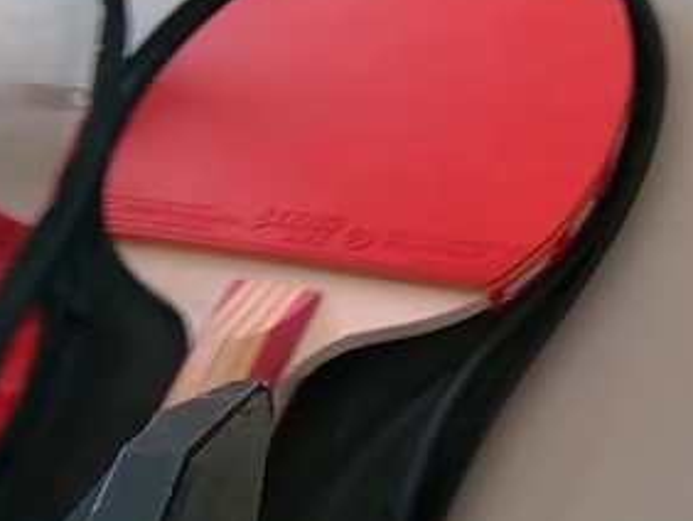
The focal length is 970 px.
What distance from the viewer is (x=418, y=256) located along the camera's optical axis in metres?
0.241

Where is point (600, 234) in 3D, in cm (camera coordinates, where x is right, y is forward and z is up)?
(6.4, 24.1, 0.7)

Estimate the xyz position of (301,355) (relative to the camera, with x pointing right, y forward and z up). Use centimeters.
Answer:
(-1.0, 23.3, -2.3)

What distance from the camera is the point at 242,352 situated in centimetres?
23.6

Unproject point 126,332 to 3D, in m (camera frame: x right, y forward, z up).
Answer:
(-0.057, 0.265, -0.020)

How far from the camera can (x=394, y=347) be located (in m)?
0.236

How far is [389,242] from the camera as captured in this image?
24.7cm

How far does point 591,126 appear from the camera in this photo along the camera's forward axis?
249 millimetres

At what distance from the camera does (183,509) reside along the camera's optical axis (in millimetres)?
91

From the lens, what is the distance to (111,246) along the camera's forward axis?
0.283 metres

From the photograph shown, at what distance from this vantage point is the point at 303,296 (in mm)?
243

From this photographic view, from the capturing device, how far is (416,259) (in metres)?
0.241
